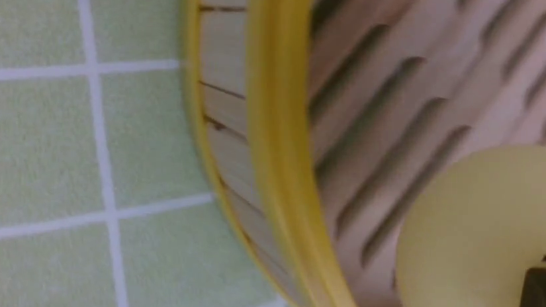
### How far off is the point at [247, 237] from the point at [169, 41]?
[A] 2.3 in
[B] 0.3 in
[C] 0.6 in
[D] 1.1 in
A

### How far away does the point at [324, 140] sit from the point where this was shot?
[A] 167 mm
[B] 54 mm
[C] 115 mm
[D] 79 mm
A

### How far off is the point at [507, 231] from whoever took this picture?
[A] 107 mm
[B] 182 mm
A

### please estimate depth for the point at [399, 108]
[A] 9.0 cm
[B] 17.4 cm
B

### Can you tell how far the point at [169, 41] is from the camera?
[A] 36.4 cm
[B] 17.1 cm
B

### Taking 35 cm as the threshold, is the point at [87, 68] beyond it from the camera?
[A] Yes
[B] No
B

